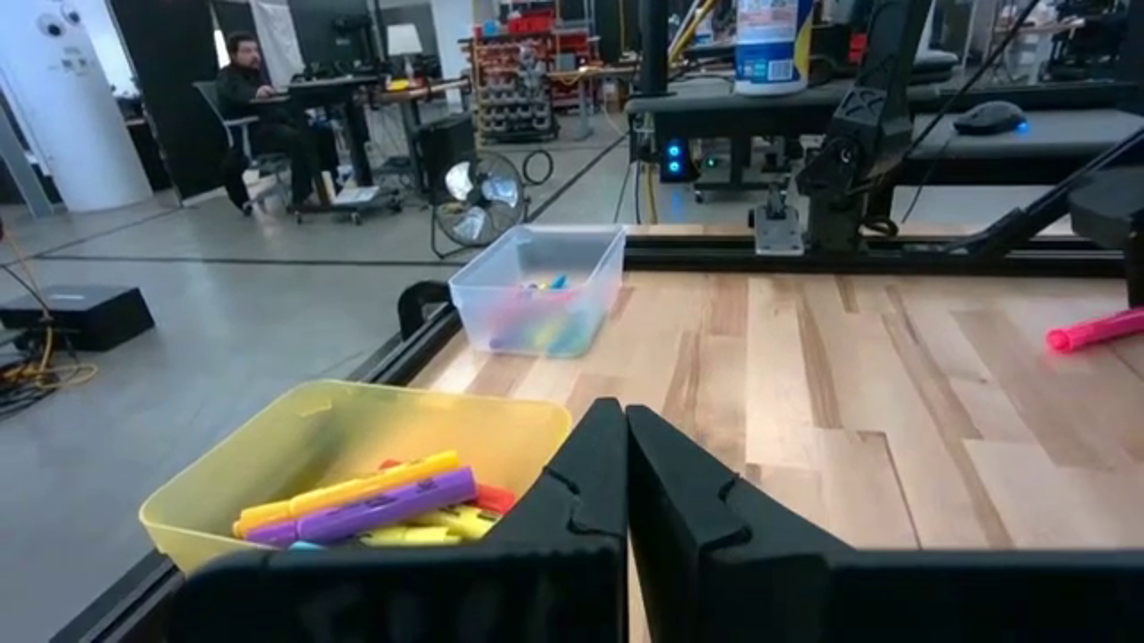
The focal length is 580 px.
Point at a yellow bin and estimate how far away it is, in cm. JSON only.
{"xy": [340, 425], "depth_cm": 37.4}
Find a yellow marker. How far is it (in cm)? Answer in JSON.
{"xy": [471, 520], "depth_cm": 31.2}
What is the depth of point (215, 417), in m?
2.037
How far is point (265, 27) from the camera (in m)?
3.815
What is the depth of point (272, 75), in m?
3.921
